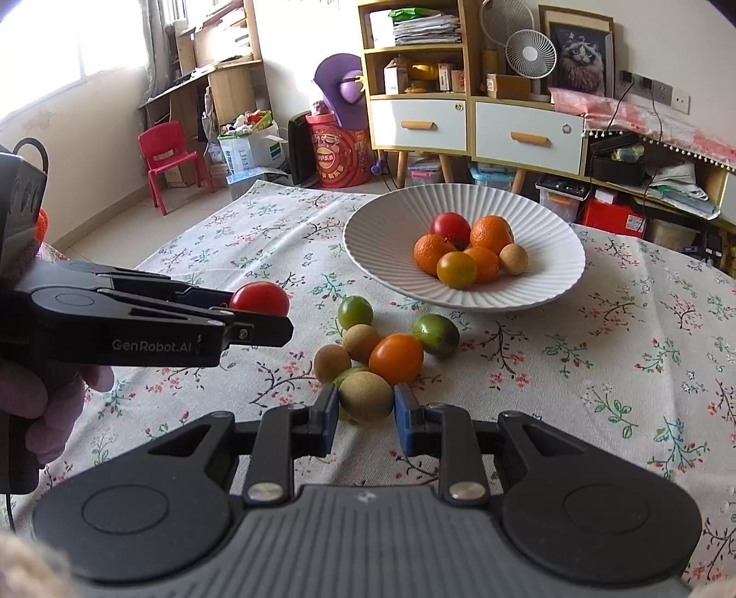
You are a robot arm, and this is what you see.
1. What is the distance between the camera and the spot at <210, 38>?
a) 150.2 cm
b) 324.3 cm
a) 150.2 cm
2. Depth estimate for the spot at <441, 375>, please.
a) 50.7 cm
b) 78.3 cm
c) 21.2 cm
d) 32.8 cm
c) 21.2 cm
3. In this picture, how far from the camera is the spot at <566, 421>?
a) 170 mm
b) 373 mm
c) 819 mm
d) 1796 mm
a) 170 mm
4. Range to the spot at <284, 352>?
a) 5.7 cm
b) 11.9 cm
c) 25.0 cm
c) 25.0 cm
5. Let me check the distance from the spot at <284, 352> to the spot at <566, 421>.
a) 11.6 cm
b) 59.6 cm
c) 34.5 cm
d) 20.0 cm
d) 20.0 cm
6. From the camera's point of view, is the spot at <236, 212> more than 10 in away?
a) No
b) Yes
b) Yes
